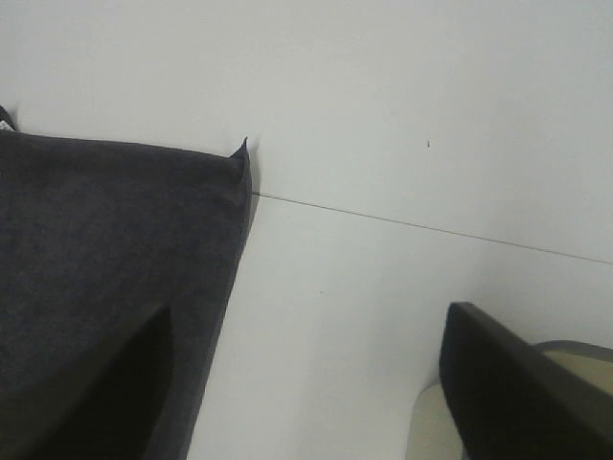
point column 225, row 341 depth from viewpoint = 436 millimetres
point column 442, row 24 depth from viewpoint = 536 millimetres
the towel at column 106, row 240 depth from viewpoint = 457 millimetres
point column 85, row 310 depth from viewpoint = 439 millimetres
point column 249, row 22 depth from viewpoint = 543 millimetres
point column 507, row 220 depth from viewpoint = 469 millimetres
